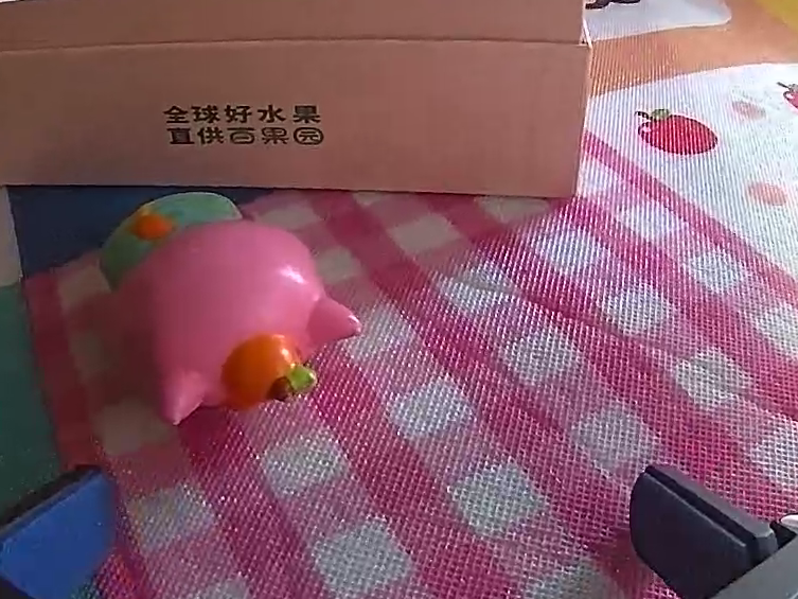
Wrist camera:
Operator: Would turning the camera left reduce the error in centring the pink pig toy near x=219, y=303?
Robot: yes
Operator: Rotate the picture 90 degrees clockwise: which edge, top or bottom, is the pink pig toy now closer to?
Robot: top
